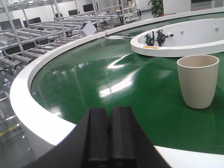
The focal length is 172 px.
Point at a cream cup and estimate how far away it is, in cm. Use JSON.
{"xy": [197, 81], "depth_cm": 33.9}
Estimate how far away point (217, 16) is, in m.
1.313
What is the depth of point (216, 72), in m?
0.342
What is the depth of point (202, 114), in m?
0.355
